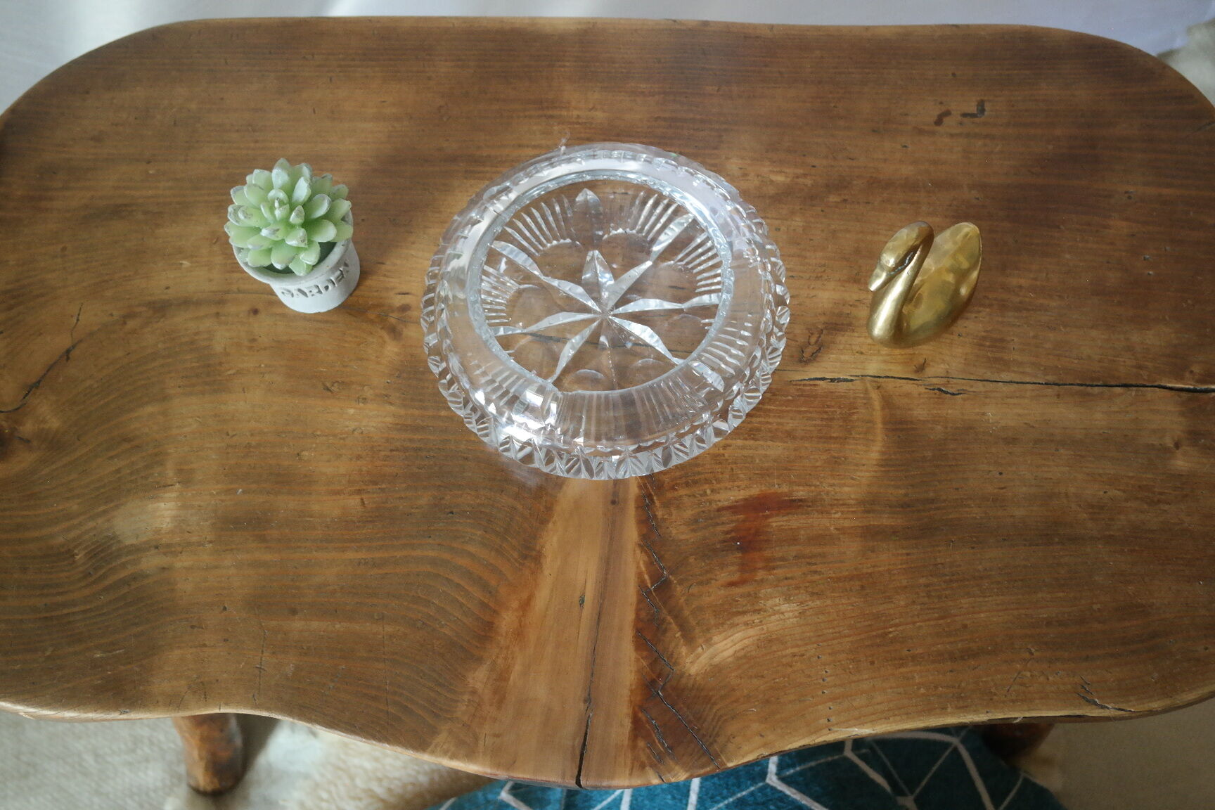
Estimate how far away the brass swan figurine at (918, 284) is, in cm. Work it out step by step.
Opposite edges: (918, 221), (918, 345)
True size ~ 6.8 cm
Size in the image = 345 - 221 = 124 px
Focal length ~ 1350 px
Distance = focal length * true size / size in the image = 1350 * 6.8 / 124 = 74.0 cm
